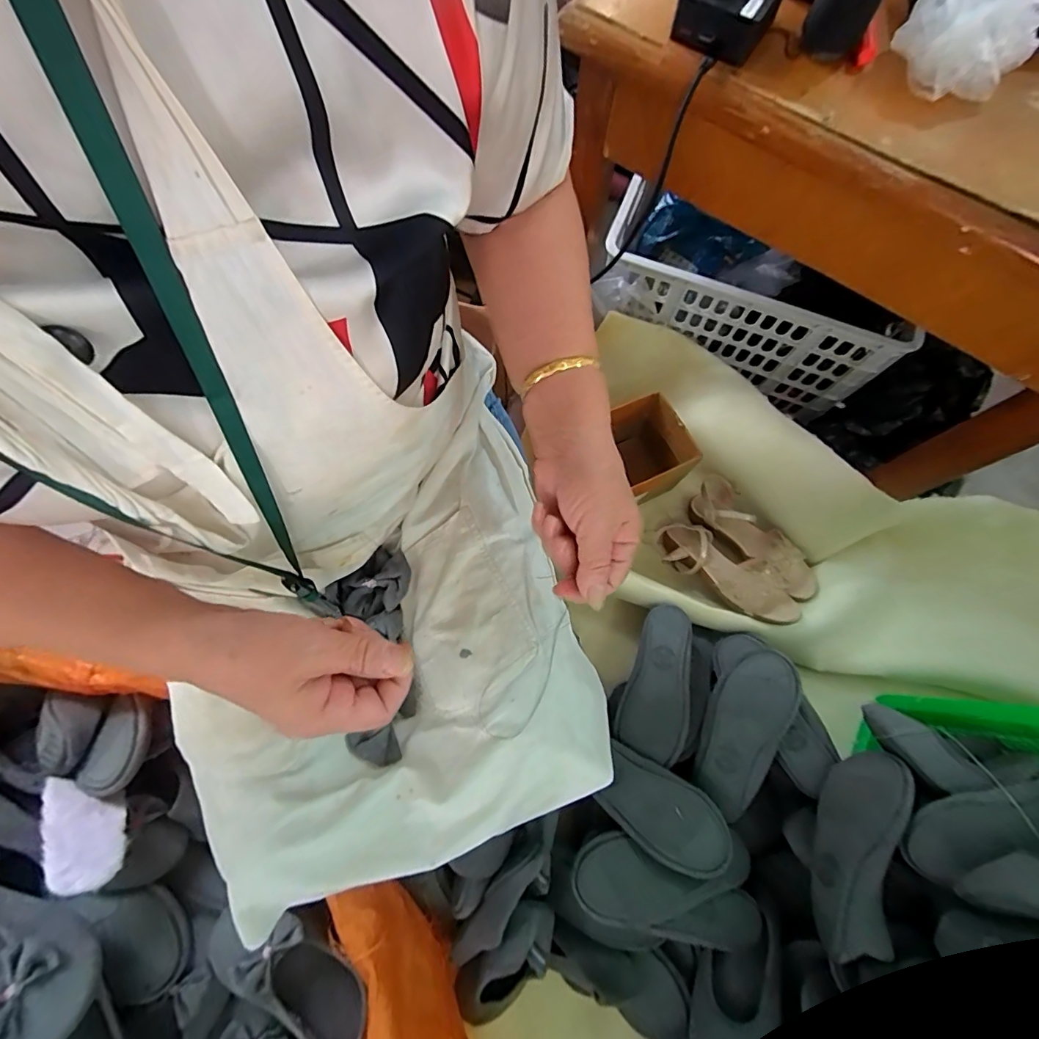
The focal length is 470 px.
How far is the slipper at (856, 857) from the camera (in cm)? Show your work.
Edges: (872, 752), (845, 964)
Real size parallel to the image plane ≈ 26.5 cm
Size in the image = √((872 − 845)² + (964 − 752)²) = 214 px
Depth = focal length × real size ÷ size in the image = 470 × 26.5 ÷ 214 = 58.2 cm
